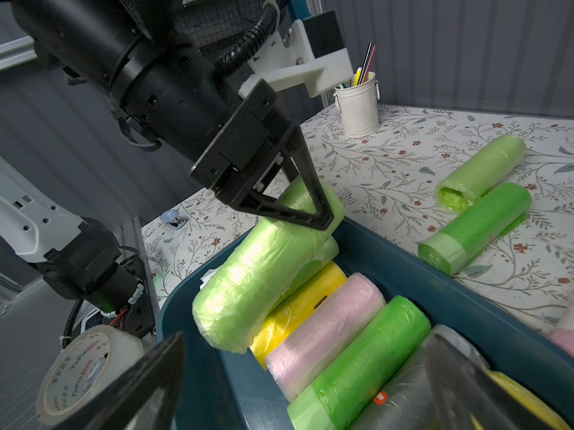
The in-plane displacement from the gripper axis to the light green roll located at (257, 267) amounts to 3.7 centimeters left and 2.2 centimeters down.
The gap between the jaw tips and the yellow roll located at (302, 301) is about 17.9 centimeters.
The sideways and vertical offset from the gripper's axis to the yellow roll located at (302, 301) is 0.7 centimeters left and 11.6 centimeters down.
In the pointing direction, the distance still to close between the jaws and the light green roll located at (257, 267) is 7.4 centimeters.
